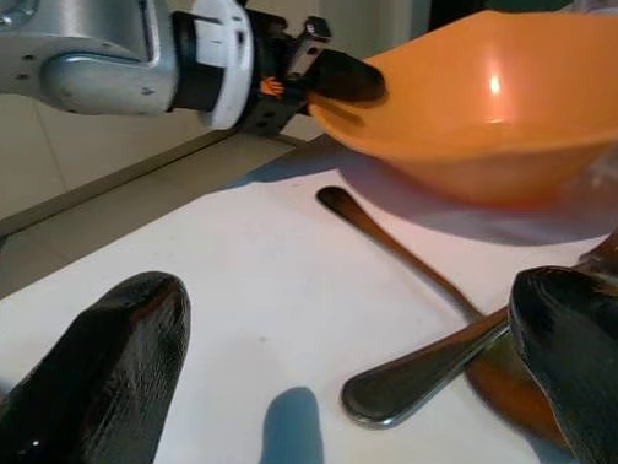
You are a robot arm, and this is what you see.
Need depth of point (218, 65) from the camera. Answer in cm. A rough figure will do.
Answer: 25 cm
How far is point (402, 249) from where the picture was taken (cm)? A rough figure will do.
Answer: 23 cm
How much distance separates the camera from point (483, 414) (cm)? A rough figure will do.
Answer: 16 cm
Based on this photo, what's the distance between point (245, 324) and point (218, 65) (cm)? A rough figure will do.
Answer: 13 cm
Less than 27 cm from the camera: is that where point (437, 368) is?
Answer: Yep
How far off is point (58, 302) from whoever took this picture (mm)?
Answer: 220 mm
